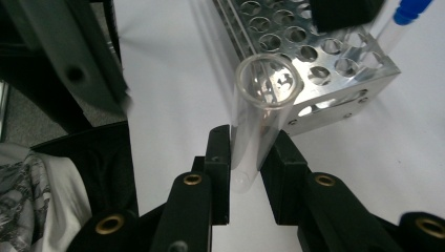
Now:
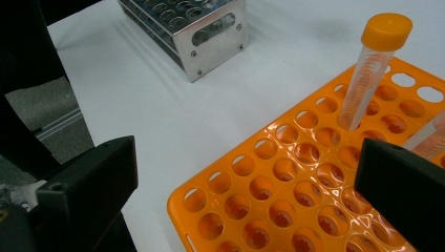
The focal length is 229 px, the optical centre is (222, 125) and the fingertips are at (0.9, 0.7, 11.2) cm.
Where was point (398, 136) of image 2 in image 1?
out of view
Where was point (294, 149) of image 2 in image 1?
out of view
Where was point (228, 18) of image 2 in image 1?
[357, 93]
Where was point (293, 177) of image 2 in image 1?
out of view
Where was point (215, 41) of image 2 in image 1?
[325, 112]
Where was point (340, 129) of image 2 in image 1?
out of view
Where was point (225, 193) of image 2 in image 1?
out of view
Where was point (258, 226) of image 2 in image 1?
out of view
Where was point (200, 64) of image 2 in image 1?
[292, 130]
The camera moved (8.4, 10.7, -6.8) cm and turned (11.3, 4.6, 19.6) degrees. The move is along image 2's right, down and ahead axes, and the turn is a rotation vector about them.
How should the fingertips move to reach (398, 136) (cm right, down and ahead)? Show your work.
In image 1: out of view, so can't triangulate
Estimated depth ~ 16.9 cm
Right of the camera = (x - centre x) * depth / focal length = (398 - 222) * 16.9 / 229 = 13.0 cm
Down from the camera = (y - centre y) * depth / focal length = (136 - 125) * 16.9 / 229 = 0.8 cm
Offset = (right, down, depth) - fingertips = (13.0, 0.8, 16.9) - (0.9, 0.7, 11.2) = (12.1, 0.1, 5.7) cm
Between the fingers? no
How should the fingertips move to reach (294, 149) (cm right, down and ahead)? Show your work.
In image 1: out of view, so can't triangulate
Estimated depth ~ 17.8 cm
Right of the camera = (x - centre x) * depth / focal length = (294 - 222) * 17.8 / 229 = 5.6 cm
Down from the camera = (y - centre y) * depth / focal length = (149 - 125) * 17.8 / 229 = 1.9 cm
Offset = (right, down, depth) - fingertips = (5.6, 1.9, 17.8) - (0.9, 0.7, 11.2) = (4.7, 1.2, 6.6) cm
Between the fingers? no
